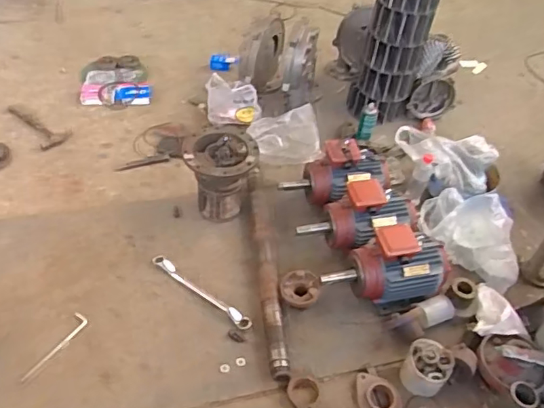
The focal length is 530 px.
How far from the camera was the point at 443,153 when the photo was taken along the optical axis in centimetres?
197.0

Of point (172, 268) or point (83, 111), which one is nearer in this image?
point (172, 268)

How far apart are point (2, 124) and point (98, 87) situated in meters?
0.396

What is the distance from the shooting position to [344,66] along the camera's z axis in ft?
8.186

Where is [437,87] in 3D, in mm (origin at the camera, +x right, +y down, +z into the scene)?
(710, -503, 2293)

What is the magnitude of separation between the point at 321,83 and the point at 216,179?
112.7 cm

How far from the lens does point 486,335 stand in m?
1.502

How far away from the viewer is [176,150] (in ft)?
6.600

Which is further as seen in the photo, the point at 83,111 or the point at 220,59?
the point at 220,59

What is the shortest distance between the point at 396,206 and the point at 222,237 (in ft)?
1.854

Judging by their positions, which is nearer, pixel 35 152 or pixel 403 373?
pixel 403 373

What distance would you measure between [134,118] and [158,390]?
3.905ft

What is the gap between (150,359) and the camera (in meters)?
1.419

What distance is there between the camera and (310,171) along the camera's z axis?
5.949 ft

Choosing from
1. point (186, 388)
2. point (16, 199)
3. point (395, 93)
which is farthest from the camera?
point (395, 93)

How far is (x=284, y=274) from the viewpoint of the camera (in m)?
1.597

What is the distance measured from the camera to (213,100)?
212.6 cm

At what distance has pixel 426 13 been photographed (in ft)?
6.549

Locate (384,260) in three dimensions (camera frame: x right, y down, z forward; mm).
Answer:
(319, 160, 1508)

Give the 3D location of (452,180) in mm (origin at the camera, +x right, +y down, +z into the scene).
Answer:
(664, -86, 1960)

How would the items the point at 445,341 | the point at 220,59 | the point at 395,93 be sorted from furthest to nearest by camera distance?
the point at 220,59 → the point at 395,93 → the point at 445,341

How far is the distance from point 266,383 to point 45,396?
1.817 feet

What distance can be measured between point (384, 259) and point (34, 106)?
4.904ft
